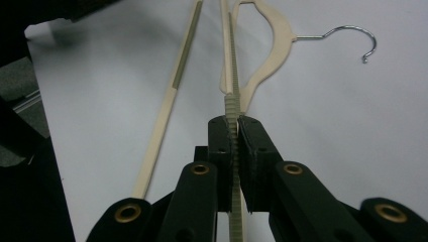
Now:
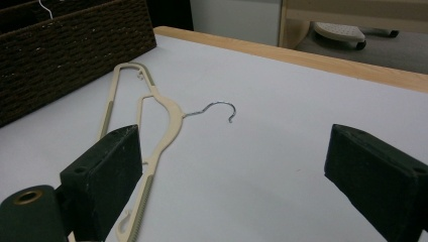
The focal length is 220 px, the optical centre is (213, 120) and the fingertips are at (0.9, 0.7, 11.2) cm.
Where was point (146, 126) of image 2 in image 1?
[242, 44]
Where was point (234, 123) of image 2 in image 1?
[370, 65]
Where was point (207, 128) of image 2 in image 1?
[327, 64]
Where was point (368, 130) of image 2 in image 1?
out of view
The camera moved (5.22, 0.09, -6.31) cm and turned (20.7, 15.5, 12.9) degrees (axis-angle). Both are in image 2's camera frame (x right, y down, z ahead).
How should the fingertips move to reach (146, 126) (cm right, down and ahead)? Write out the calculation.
In image 1: (242, 44)
Lens distortion: small
With the camera's turn undone = (242, 44) rotated by (-20.7, -15.5, -12.9) degrees = (174, 128)
Parallax in x = 174 - 146 = 28 px
Pixels from centre = 174 - 213 = -39 px
Depth = (focal length × move right - pixels from centre × move ahead) / parallax = (220 × 5.22 - (-39) × (-6.31)) / 28 = (1148.4 - 246.09) / 28 = 902.31 / 28 = 32.2 cm
Right of the camera = (x - centre x) × depth / focal length = (146 - 213) × 32.2 / 220 = -9.8 cm
Down from the camera = (y - centre y) × depth / focal length = (126 - 120) × 32.2 / 220 = 0.9 cm
Offset = (right, down, depth) - fingertips = (-9.8, 0.9, 32.2) - (0.9, 0.7, 11.2) = (-10.7, 0.2, 21.0) cm
If I closed now, would that point be between the fingertips? no
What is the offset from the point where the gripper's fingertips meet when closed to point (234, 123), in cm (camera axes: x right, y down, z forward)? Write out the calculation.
In image 1: (370, 65)
Lens distortion: small
With the camera's turn undone = (370, 65) rotated by (-20.7, -15.5, -12.9) degrees = (284, 125)
Parallax in x = 284 - 234 = 50 px
Pixels from centre = 284 - 213 = 71 px
Depth = (focal length × move right - pixels from centre × move ahead) / parallax = (220 × 5.22 - 71 × (-6.31)) / 50 = (1148.4 - (-448.01)) / 50 = 1596.41 / 50 = 31.9 cm
Right of the camera = (x - centre x) × depth / focal length = (234 - 213) × 31.9 / 220 = 3.0 cm
Down from the camera = (y - centre y) × depth / focal length = (123 - 120) × 31.9 / 220 = 0.4 cm
Offset = (right, down, depth) - fingertips = (3.0, 0.4, 31.9) - (0.9, 0.7, 11.2) = (2.1, -0.3, 20.7) cm
If I closed now, would that point be between the fingertips? no
